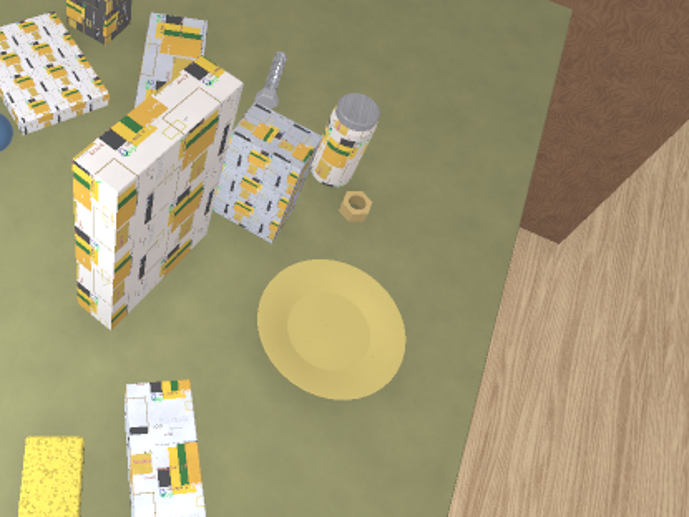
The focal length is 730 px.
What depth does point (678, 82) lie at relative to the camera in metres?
1.835

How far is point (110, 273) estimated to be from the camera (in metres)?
0.743

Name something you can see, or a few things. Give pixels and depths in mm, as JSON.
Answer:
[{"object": "box", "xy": [165, 487], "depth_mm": 724}]

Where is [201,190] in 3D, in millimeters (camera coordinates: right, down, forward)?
(-164, -78, 823)

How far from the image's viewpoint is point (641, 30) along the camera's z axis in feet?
5.756

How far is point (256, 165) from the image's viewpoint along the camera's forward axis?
2.871ft

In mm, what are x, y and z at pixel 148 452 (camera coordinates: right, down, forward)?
(-199, 198, 735)

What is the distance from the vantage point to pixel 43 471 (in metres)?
0.726

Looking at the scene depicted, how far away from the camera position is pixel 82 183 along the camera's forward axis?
0.642 metres

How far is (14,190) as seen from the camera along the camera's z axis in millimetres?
913

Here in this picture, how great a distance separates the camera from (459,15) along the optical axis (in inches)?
52.74
